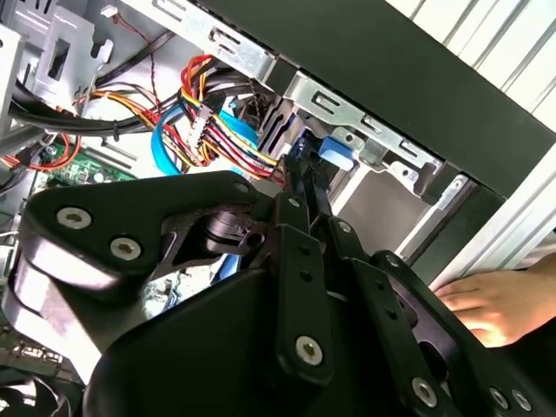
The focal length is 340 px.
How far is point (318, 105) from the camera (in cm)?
14.4
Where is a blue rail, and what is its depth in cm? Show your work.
Pixel: (338, 150)
Endpoints: (320, 144), (353, 162)
Size in pixels = √((353 - 320)² + (162 - 144)²) = 38 px
Actual size ≈ 1.8 cm
Distance from the camera = focal length × actual size / size in pixels = 340 × 1.8 / 38 = 16.1 cm
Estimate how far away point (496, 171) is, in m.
0.160
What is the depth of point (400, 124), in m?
0.146
